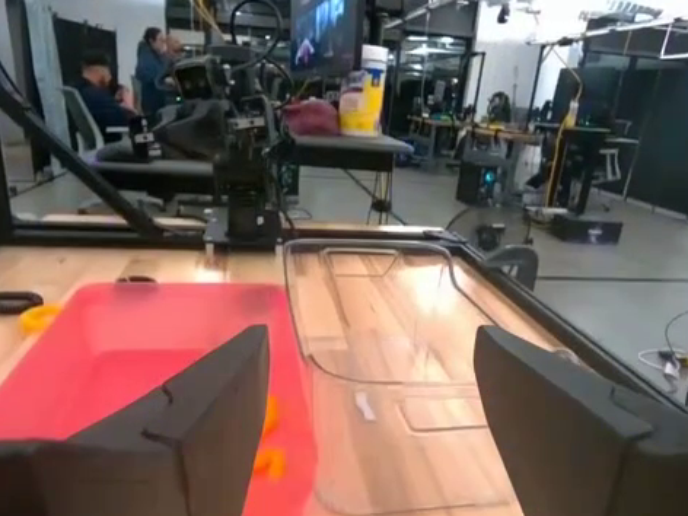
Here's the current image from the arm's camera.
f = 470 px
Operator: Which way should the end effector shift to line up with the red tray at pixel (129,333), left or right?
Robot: left
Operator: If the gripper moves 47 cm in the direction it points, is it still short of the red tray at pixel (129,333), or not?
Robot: no
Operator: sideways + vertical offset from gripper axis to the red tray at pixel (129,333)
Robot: 20.2 cm to the left / 16.1 cm down
